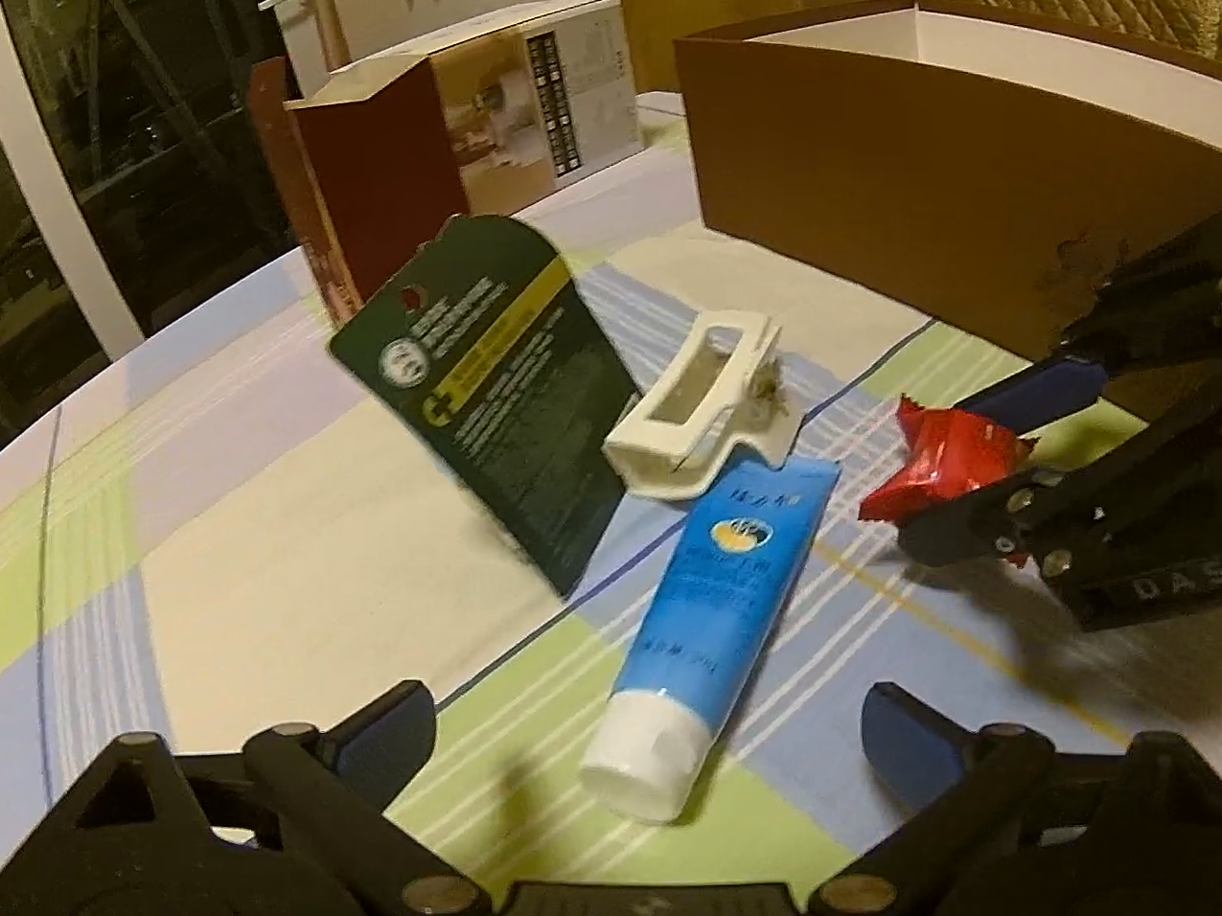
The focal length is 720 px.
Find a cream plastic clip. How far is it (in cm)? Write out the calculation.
Pixel: (721, 397)
Opposite edges: (661, 376), (779, 465)
Apparent size = √((779 − 661)² + (465 − 376)²) = 148 px
Actual size ≈ 5.2 cm
Depth = focal length × actual size / apparent size = 720 × 5.2 / 148 = 25.3 cm
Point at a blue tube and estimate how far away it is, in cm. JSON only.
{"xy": [748, 535], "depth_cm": 21.7}
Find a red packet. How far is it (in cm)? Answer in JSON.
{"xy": [960, 453], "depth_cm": 18.8}
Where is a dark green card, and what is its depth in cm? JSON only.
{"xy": [481, 340], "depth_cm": 20.7}
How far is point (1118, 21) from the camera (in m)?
0.533
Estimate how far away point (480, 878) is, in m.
0.165
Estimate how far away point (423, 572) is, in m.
0.243
